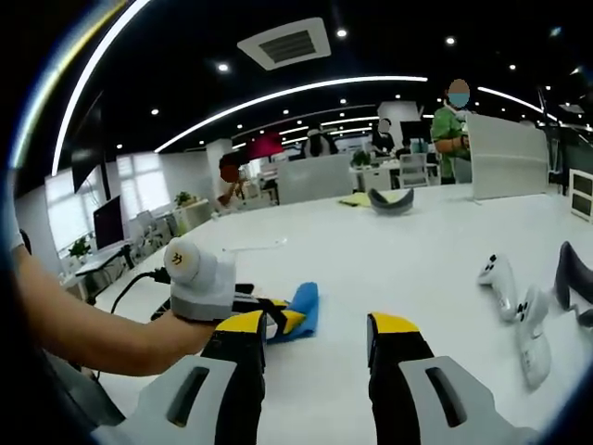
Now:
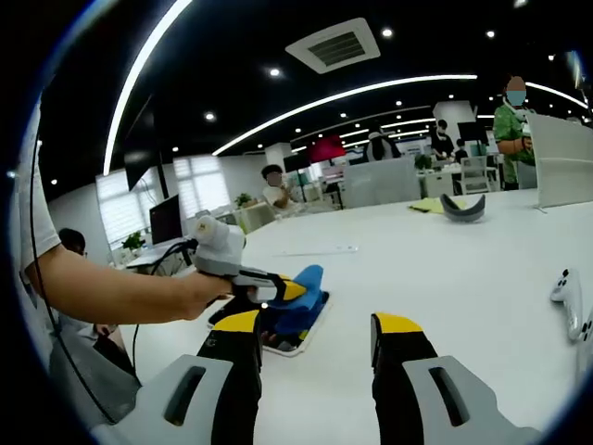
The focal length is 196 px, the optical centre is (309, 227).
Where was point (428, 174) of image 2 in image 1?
[365, 170]
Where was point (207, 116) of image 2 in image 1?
[152, 111]
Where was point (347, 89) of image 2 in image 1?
[293, 86]
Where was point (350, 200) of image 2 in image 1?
[286, 196]
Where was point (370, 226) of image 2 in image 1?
[301, 221]
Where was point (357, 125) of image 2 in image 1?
[299, 122]
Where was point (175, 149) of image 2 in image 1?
[119, 147]
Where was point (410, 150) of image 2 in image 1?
[351, 147]
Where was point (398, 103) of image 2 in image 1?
[343, 101]
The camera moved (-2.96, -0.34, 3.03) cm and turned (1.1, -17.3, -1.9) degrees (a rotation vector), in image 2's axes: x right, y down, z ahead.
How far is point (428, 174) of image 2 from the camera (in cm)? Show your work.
In image 1: (365, 170)
Lens distortion: too large to triangulate
Depth by eye: about 229.3 cm
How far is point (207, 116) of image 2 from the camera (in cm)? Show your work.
In image 1: (152, 111)
Lens distortion: too large to triangulate
Depth by eye: about 303.0 cm
